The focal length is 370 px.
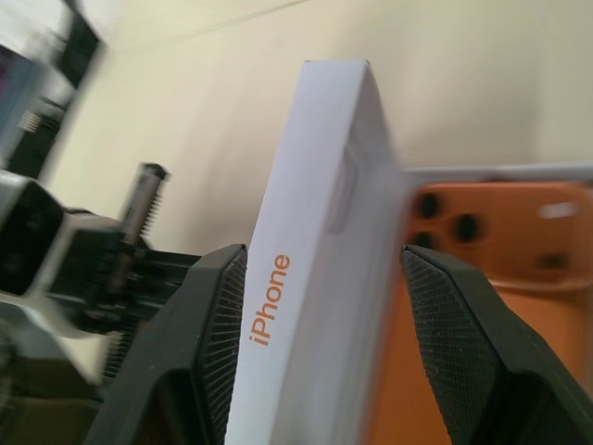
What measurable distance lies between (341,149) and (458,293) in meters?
0.074

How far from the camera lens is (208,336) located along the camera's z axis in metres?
0.062

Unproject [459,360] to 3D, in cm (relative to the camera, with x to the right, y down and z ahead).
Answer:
(3.2, 2.7, 7.0)

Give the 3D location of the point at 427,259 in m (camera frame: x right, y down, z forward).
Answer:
(0.032, 0.009, 0.087)

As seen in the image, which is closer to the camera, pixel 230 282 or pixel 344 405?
pixel 230 282

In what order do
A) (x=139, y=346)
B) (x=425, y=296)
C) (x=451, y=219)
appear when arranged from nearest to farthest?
1. (x=139, y=346)
2. (x=425, y=296)
3. (x=451, y=219)

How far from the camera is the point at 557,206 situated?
136 millimetres

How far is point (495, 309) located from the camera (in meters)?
0.066

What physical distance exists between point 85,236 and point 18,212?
28 mm

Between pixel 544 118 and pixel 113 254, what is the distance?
214mm

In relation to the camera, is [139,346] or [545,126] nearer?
[139,346]

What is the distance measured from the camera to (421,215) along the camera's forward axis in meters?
0.167

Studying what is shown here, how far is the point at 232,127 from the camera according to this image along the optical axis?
12.83 inches

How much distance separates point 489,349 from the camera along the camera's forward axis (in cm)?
6.0

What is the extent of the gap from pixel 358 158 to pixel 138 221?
114 millimetres

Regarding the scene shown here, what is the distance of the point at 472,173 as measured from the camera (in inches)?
7.15

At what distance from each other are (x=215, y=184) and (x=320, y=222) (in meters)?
0.204

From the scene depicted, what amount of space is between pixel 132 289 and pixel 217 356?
130 mm

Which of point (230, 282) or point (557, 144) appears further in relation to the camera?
point (557, 144)

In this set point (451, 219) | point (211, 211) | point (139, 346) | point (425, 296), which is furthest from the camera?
point (211, 211)

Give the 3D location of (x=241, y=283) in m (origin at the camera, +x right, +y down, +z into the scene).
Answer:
(-0.012, 0.015, 0.091)

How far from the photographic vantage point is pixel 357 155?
0.145 meters

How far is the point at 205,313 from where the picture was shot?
66 mm
